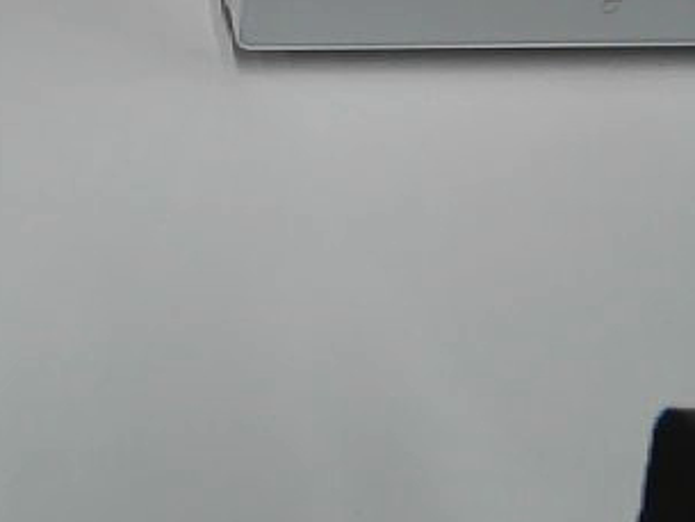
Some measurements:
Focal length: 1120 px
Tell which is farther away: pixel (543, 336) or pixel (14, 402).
Pixel (543, 336)

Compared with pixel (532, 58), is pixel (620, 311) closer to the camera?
Yep

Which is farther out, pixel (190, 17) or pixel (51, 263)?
Pixel (190, 17)

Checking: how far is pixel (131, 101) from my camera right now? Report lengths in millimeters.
506 mm

